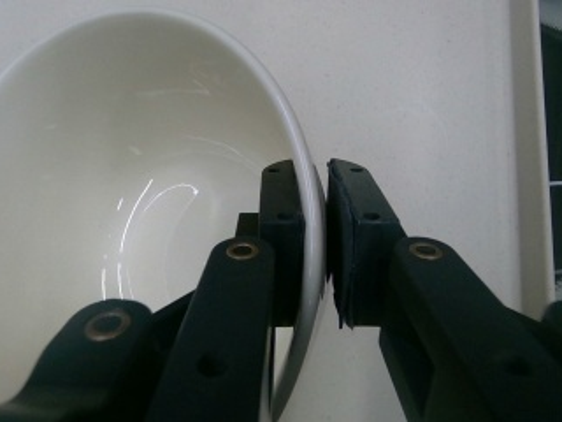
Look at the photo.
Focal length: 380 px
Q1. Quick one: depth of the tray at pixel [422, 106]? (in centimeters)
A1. I'd say 16.8 centimeters.

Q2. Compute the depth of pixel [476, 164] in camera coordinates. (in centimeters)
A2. Close to 16.3 centimeters.

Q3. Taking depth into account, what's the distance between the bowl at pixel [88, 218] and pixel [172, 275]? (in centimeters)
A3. Approximately 3.5 centimeters.

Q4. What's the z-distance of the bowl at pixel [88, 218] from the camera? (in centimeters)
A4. About 13.3 centimeters.

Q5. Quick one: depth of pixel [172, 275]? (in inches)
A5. Approximately 5.3 inches.

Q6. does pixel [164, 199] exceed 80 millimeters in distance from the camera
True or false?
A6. True

